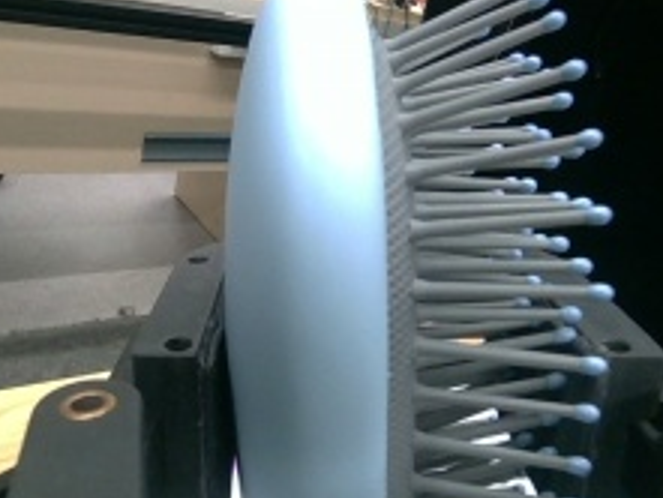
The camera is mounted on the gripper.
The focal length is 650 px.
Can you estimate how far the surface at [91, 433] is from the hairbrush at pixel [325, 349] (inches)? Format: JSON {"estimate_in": 1.0}
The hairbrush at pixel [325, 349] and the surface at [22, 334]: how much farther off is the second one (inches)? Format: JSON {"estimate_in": 48.7}
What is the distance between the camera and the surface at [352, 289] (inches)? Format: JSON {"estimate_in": 2.8}
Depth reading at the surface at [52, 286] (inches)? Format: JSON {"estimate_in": 58.2}
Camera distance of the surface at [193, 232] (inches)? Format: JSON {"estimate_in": 74.2}
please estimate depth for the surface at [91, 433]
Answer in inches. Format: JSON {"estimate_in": 2.6}
